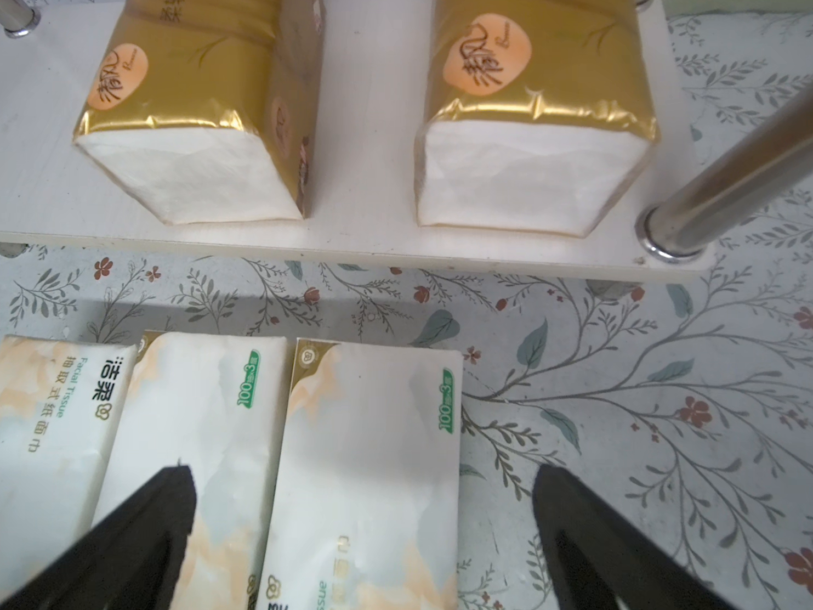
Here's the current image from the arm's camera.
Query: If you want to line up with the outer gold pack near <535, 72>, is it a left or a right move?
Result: right
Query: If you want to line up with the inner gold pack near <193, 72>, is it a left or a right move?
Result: left
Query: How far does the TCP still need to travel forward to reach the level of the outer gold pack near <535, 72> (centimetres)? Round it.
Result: 8 centimetres
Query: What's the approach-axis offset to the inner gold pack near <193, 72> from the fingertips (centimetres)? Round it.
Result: 11 centimetres
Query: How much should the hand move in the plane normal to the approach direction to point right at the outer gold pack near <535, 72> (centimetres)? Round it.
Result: 6 centimetres to the right, then 9 centimetres up
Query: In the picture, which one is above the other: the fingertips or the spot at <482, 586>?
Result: the fingertips
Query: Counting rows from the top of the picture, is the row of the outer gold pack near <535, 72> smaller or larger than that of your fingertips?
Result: smaller
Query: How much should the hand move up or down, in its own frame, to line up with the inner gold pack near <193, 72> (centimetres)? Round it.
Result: 9 centimetres up
